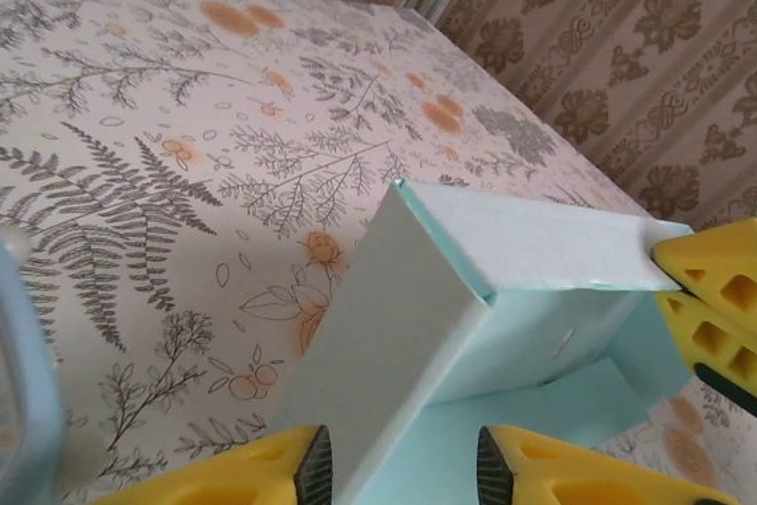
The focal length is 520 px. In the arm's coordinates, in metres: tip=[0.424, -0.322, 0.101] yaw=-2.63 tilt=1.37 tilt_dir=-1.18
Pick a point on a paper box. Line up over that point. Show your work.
Paper box: at (486, 308)
Where the gripper would land: below the image
Error right in the image ≈ 0.005 m
Error up in the image ≈ 0.019 m
Image right, in the arm's axes = (cos(yaw), sin(yaw)) = (cos(-2.63), sin(-2.63)) = (-0.872, -0.490)
Image up, in the arm's axes = (-sin(yaw), cos(yaw)) = (0.490, -0.872)
Move = error right · image right + error up · image up = 0.005 · (-0.872, -0.490) + 0.019 · (0.490, -0.872) = (0.005, -0.019) m
Goal = tip + move = (0.424, -0.322) + (0.005, -0.019) = (0.429, -0.341) m
Length of the move = √(0.005² + (-0.019)²) = 0.01965 m
Lined up before the move (within 0.02 m)? 0.01965 < 0.02, so yes
